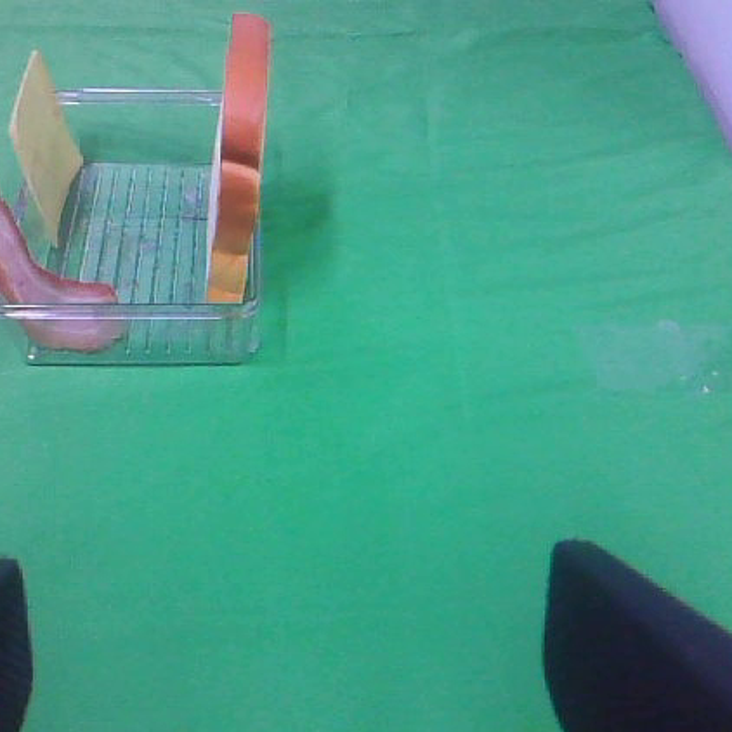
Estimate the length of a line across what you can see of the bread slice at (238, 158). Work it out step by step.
Real span ≈ 2.2 cm
Opposite edges: (214, 156), (261, 160)
Apparent span = √((261 - 214)² + (160 - 156)²) = 47 px
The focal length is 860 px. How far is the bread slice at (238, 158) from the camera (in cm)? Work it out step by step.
Distance = focal length · real span / apparent span = 860 · 2.2 / 47 = 40.3 cm
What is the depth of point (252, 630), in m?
0.367
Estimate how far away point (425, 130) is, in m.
0.594
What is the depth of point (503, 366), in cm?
46.1
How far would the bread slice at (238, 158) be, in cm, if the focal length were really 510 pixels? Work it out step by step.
Distance = focal length · real span / apparent span = 510 · 2.2 / 47 = 23.9 cm
